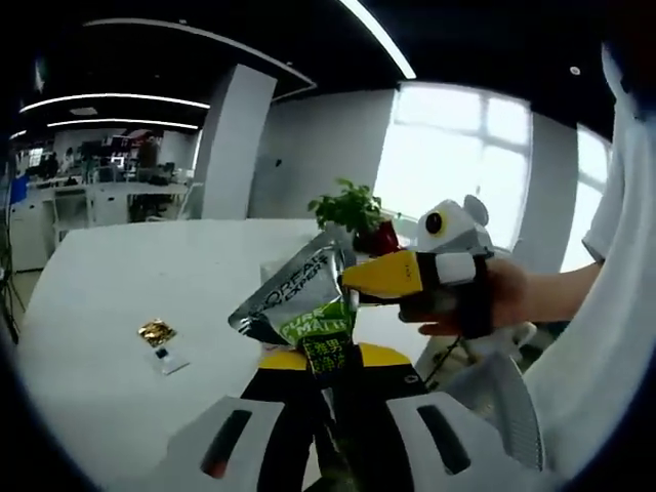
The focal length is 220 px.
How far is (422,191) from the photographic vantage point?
228.6cm

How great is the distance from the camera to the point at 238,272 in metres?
0.620

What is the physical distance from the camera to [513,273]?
0.156 meters

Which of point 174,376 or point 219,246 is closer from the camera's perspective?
point 174,376

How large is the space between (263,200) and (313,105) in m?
1.840

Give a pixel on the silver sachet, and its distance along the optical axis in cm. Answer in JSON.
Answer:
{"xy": [292, 296], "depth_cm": 12.1}

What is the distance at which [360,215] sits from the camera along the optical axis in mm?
1018

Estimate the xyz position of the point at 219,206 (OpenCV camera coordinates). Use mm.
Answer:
(-1573, -554, 2714)

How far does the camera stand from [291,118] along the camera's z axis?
317.6 centimetres

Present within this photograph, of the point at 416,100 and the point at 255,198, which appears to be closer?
the point at 416,100

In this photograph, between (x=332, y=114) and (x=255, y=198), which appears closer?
(x=332, y=114)

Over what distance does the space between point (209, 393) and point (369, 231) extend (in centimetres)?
93.4

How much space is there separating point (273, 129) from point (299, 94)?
2.625 ft

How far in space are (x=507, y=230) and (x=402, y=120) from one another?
5.850 feet

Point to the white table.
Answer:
[114,338]

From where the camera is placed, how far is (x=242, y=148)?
2.641 meters

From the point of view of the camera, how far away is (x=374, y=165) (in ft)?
8.326

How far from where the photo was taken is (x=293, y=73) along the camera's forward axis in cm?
236.7

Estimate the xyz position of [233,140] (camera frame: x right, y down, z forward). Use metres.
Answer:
(-1.351, -1.431, 2.486)
